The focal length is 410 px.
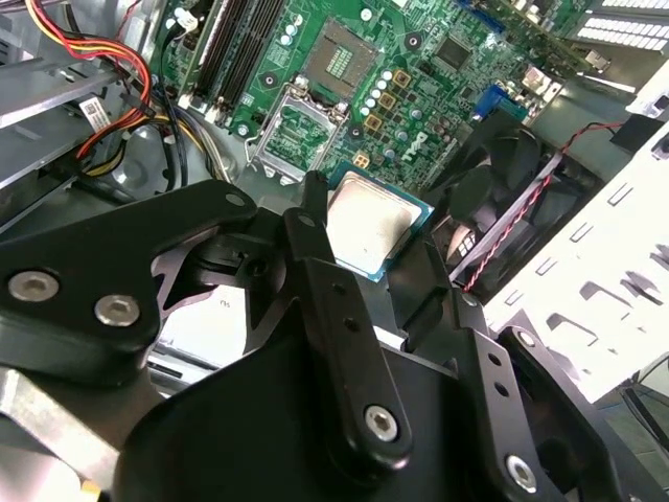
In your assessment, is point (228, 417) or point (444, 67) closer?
point (228, 417)

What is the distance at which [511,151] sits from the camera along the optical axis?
23.3 centimetres

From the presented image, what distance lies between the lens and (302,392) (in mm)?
70

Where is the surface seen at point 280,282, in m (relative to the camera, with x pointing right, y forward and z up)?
(-0.014, 0.106, -0.009)

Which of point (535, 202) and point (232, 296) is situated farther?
point (232, 296)

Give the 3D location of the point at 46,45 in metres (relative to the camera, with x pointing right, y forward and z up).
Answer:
(-0.180, 0.256, 0.127)

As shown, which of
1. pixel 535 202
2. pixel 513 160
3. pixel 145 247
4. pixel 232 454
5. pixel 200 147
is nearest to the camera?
pixel 232 454

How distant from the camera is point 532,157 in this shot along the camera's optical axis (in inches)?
8.15

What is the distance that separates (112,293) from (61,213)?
1.034 feet

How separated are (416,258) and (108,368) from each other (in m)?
0.102

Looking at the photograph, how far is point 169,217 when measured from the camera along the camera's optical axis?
0.091 m

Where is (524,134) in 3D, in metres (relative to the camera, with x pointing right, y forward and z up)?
(0.105, 0.226, 0.063)

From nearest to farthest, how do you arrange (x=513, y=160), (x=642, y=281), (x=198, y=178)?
1. (x=513, y=160)
2. (x=198, y=178)
3. (x=642, y=281)

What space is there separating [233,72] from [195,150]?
72 millimetres

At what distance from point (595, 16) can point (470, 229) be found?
16.8 centimetres

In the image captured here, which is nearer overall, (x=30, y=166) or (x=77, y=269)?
(x=77, y=269)

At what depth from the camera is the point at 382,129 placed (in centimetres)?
32.0

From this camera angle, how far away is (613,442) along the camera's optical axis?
0.089 meters

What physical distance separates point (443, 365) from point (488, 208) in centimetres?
14.9

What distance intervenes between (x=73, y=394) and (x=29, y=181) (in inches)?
10.06

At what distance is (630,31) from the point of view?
228mm

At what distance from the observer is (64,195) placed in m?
0.333

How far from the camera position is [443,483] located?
0.219 feet
